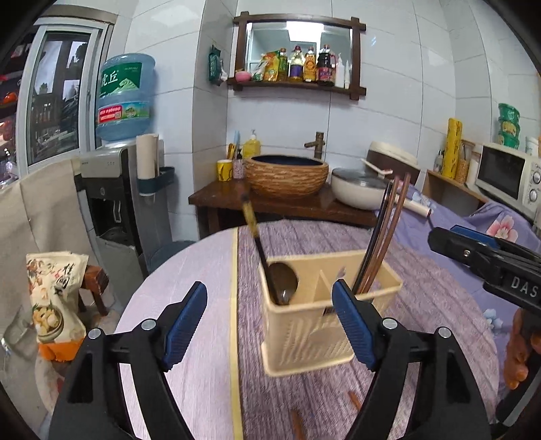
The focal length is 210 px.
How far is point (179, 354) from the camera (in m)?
0.069
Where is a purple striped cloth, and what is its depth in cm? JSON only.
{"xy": [423, 321], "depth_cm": 29.1}
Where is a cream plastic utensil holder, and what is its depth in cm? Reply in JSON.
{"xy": [311, 335], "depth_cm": 18.3}
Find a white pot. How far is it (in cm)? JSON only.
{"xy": [358, 188], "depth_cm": 72.8}
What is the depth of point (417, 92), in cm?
81.3
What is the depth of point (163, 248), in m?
0.919
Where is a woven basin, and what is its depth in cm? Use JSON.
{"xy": [286, 176], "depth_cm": 77.3}
